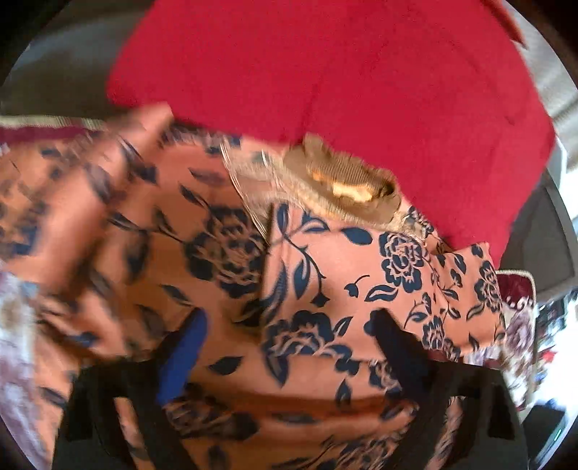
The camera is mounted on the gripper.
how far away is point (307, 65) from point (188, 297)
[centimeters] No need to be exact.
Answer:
23
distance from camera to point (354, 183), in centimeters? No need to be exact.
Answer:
23
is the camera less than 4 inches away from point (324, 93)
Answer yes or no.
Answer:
no
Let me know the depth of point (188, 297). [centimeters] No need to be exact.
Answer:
13
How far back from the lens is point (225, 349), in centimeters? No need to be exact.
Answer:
13
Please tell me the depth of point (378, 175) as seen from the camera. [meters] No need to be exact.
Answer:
0.24
